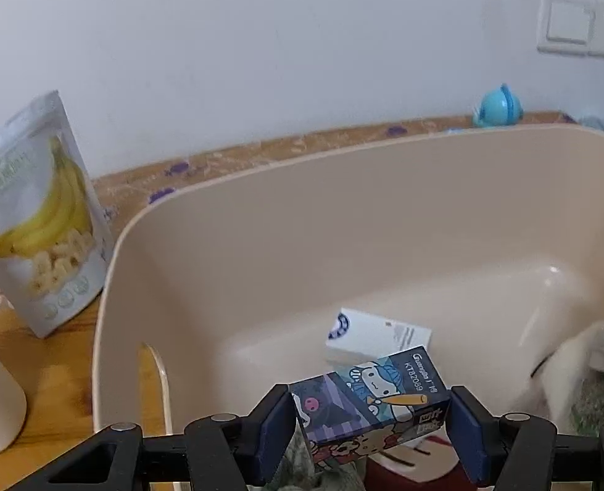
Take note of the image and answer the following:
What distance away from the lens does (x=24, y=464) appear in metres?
0.237

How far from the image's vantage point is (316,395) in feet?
0.447

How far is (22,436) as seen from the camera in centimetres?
25.4

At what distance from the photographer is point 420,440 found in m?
0.187

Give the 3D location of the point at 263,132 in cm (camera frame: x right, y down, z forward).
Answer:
(-4.6, -13.1, 52.4)

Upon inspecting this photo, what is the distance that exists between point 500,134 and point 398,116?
303mm

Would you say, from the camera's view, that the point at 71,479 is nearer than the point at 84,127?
Yes

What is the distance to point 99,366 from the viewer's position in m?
0.144

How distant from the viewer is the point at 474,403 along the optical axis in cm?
11.8

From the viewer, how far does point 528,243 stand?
29.9 centimetres

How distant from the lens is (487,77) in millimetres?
518

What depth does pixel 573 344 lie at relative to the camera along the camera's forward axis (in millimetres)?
211

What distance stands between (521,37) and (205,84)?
38.2 centimetres

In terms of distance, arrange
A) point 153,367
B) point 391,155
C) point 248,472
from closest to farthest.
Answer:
point 248,472 → point 391,155 → point 153,367

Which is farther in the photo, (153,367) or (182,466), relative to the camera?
(153,367)

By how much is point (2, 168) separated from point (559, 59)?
24.75 inches

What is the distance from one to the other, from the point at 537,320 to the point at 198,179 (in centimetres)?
35.2

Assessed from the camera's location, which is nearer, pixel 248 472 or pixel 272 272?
pixel 248 472

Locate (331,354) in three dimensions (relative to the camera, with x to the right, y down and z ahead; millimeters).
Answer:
(17, 66, 273)

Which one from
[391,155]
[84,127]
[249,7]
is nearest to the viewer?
[391,155]

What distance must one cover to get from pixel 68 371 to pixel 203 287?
0.138 metres

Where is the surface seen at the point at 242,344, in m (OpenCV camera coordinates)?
(-0.039, 0.062, 0.285)

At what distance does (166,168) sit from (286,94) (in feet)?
0.515
